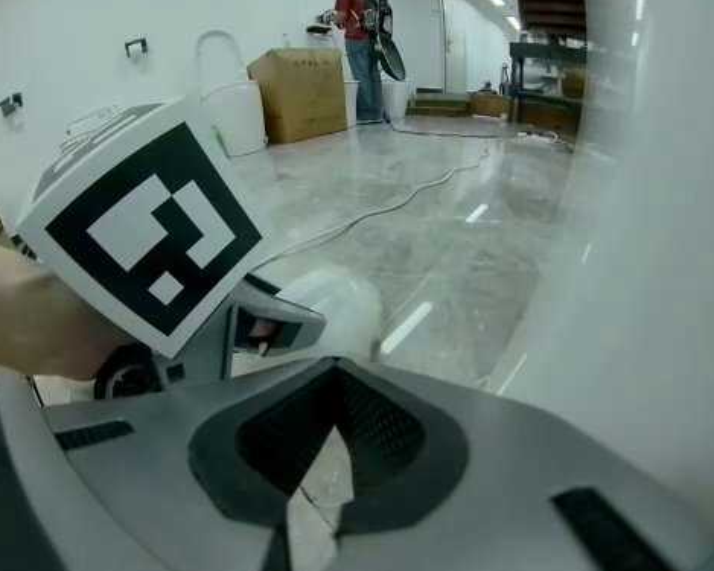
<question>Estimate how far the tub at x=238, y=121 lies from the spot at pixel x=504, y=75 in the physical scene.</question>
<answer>23.6 feet</answer>
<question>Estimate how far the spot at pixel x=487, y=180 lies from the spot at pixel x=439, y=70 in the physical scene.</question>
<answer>13.7 feet</answer>
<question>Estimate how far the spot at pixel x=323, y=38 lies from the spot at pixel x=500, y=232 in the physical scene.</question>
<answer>9.0 feet</answer>
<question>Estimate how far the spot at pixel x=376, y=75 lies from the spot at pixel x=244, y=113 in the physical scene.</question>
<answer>4.3 feet</answer>
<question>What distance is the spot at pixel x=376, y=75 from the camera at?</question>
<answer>5.1 feet</answer>
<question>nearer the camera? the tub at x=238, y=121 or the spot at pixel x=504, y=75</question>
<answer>the tub at x=238, y=121</answer>
